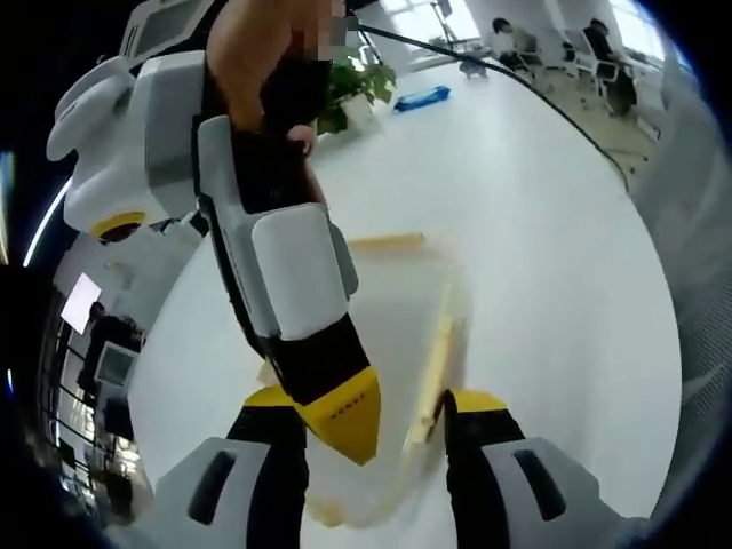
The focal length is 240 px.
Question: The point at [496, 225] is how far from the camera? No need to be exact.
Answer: 22 cm

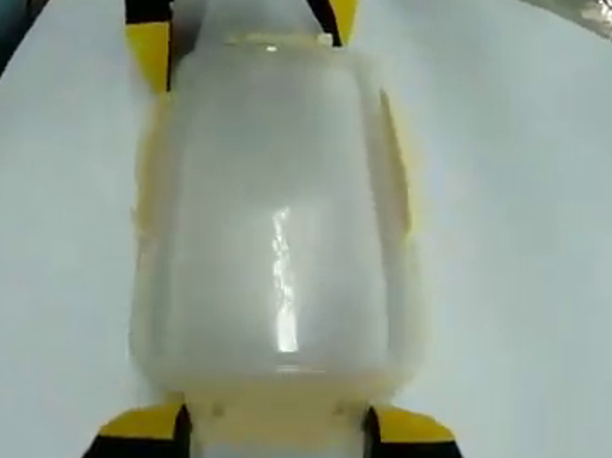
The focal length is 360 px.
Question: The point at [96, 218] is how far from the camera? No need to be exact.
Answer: 14 cm

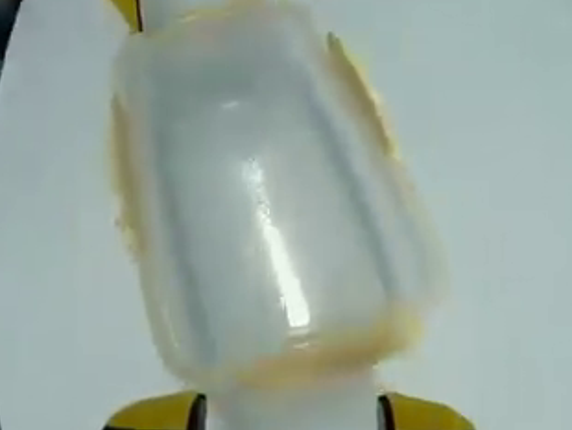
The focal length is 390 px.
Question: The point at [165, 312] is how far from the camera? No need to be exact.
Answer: 20 cm

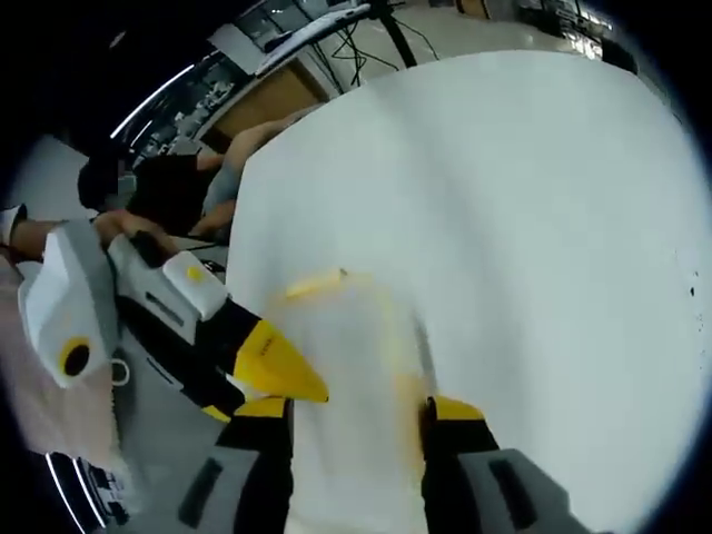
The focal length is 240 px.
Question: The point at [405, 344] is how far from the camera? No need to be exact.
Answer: 17 cm

